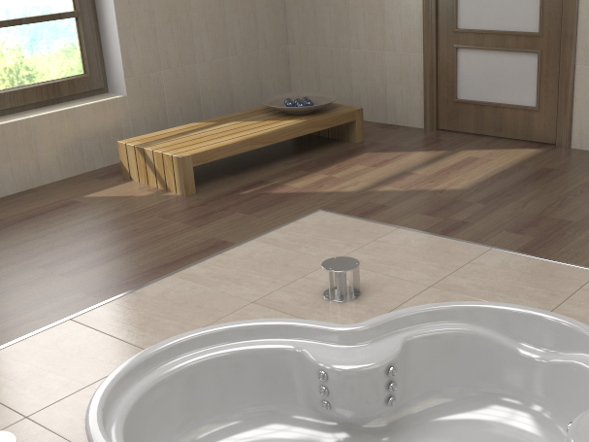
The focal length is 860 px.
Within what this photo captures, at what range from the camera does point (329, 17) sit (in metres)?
6.16

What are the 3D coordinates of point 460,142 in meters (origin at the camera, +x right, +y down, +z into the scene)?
(1.06, -0.50, 5.48)

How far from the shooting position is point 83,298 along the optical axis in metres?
3.53

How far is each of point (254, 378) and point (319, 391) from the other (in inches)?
11.0

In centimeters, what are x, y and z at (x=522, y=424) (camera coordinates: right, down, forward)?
(84, 75, 310)

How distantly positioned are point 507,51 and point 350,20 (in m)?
1.23

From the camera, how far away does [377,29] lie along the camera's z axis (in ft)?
19.4

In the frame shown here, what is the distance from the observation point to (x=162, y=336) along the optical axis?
124 inches

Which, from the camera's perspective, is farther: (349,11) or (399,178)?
(349,11)

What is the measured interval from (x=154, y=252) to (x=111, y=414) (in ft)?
4.31

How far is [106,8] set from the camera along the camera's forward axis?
17.6 feet

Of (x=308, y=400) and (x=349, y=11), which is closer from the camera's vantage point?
(x=308, y=400)

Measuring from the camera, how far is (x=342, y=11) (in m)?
6.07

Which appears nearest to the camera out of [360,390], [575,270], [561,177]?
[360,390]

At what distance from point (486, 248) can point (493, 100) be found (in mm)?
2009

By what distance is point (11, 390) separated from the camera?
286 cm

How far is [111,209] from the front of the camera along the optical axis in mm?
4623

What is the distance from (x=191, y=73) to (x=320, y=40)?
102 centimetres

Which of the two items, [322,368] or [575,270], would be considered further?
[575,270]

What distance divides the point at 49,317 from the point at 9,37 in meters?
2.28

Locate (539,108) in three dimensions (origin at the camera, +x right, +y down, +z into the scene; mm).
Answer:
(1517, -696, 5273)

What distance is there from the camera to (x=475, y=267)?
3.55 meters

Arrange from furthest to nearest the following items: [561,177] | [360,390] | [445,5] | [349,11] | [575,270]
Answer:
[349,11], [445,5], [561,177], [575,270], [360,390]
